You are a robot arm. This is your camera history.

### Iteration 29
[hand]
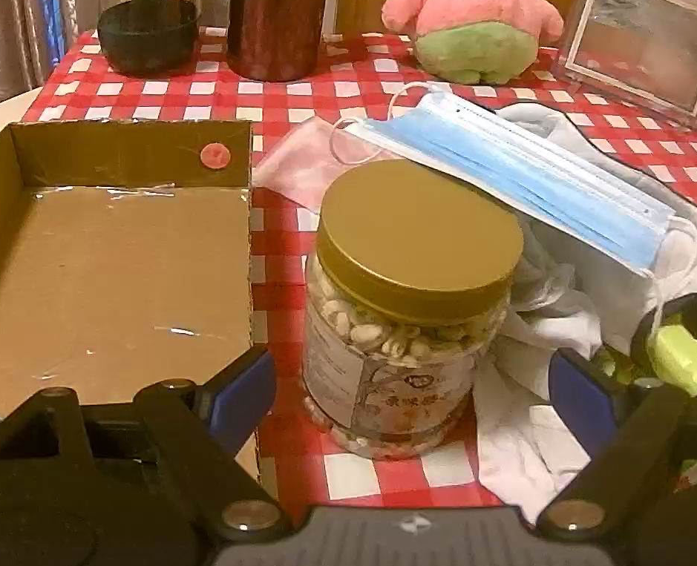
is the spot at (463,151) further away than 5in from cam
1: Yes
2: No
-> 1: Yes
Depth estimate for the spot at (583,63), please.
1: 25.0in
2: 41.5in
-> 1: 25.0in
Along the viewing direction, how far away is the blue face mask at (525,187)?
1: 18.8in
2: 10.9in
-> 2: 10.9in
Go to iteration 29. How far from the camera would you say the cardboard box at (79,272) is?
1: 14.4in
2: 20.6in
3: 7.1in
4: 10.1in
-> 1: 14.4in
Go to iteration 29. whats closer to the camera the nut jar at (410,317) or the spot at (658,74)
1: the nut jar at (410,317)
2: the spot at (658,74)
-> 1: the nut jar at (410,317)

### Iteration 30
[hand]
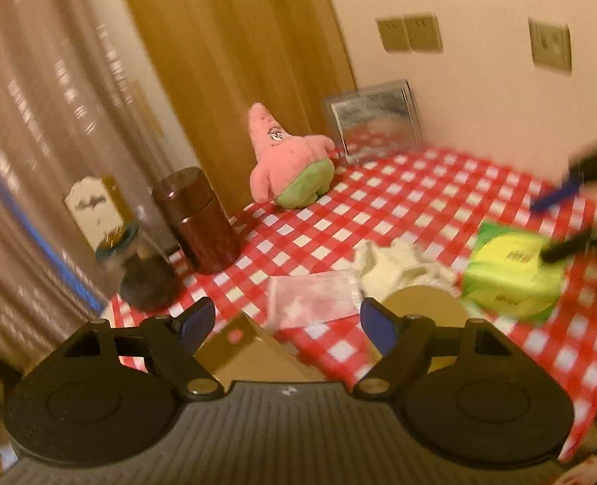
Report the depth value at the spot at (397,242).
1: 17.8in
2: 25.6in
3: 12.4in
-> 1: 17.8in
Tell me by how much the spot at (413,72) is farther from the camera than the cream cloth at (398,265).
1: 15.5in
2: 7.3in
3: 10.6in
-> 2: 7.3in
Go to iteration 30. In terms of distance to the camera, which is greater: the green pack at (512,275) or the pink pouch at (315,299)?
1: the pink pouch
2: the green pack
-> 1: the pink pouch

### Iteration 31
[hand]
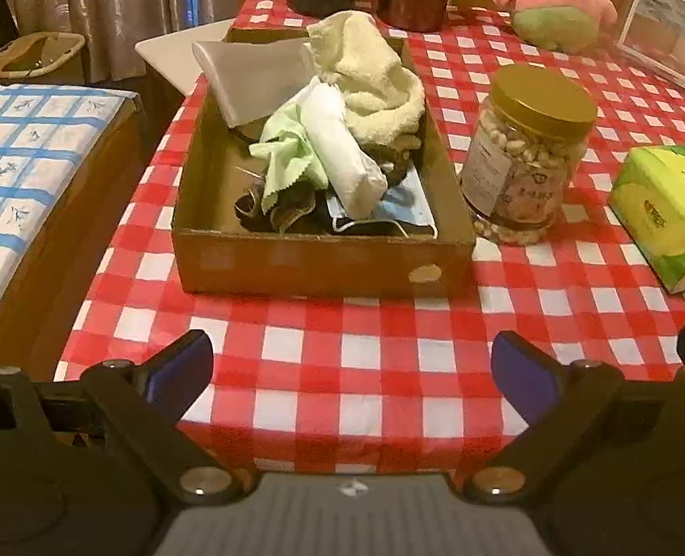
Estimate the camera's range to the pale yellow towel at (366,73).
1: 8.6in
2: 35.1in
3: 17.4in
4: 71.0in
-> 3: 17.4in
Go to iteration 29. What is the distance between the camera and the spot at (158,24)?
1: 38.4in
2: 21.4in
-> 2: 21.4in
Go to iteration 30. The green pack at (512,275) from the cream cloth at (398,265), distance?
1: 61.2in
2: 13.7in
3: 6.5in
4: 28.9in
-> 3: 6.5in
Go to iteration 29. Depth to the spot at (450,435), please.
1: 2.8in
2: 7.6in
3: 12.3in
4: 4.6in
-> 3: 12.3in
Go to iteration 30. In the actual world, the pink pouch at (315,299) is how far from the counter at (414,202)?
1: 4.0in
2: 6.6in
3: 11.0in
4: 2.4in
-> 3: 11.0in
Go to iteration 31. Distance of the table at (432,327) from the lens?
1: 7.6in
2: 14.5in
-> 2: 14.5in
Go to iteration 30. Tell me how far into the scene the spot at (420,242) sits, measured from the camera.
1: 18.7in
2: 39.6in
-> 1: 18.7in
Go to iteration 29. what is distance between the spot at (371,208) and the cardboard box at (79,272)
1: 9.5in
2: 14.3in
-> 1: 9.5in
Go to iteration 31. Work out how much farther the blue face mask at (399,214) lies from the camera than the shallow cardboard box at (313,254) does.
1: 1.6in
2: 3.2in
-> 2: 3.2in
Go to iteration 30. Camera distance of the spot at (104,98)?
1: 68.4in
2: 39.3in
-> 2: 39.3in
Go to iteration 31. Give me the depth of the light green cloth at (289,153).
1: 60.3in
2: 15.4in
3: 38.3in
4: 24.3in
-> 2: 15.4in
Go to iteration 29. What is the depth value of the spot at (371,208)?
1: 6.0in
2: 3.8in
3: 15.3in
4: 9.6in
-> 4: 9.6in
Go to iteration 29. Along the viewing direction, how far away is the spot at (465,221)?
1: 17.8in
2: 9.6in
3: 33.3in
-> 2: 9.6in
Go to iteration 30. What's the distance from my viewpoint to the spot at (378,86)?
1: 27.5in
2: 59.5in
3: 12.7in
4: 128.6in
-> 1: 27.5in
